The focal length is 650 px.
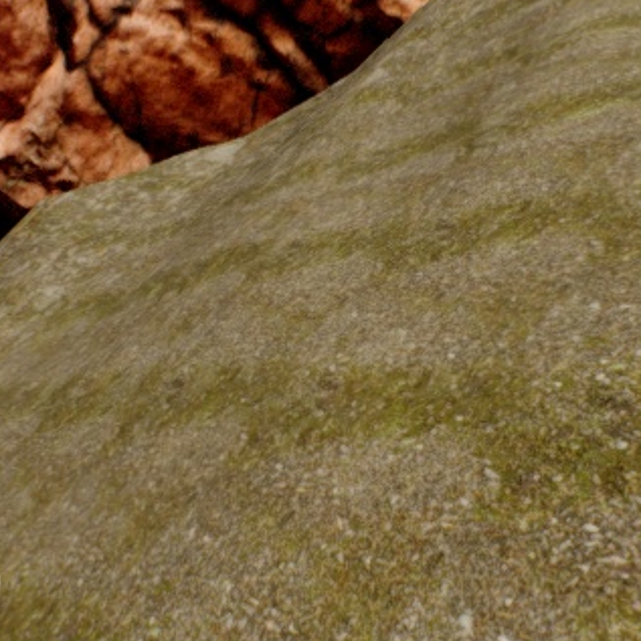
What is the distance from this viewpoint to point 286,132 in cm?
2075

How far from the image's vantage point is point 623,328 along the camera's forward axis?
536 centimetres

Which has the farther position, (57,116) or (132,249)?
(57,116)

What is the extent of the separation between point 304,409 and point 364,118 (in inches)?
386

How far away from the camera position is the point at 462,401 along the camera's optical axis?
18.7 feet

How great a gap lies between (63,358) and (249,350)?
23.4 feet

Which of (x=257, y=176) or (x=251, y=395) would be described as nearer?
(x=251, y=395)

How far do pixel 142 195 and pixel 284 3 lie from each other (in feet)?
27.4

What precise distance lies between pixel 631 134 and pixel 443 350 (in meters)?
4.30

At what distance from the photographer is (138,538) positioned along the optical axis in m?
6.76

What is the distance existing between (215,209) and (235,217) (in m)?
3.54

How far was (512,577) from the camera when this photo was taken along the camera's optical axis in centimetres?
412

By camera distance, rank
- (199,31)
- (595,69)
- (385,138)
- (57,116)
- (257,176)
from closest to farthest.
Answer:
(595,69) < (385,138) < (257,176) < (199,31) < (57,116)

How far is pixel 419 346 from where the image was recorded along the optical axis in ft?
22.0

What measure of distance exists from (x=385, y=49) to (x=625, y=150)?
13.2m

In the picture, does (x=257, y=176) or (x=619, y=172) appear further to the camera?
(x=257, y=176)

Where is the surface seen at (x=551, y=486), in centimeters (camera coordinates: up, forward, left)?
(-114, 451, -162)

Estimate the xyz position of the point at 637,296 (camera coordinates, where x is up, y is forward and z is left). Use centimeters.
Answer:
(23, 560, -285)

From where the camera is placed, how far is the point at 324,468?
589 cm

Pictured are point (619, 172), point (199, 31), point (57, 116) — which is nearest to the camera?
point (619, 172)

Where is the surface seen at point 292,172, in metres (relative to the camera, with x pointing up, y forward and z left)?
(3.38, 14.52, 0.61)

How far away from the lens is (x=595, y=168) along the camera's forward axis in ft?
25.8

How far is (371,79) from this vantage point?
53.6ft
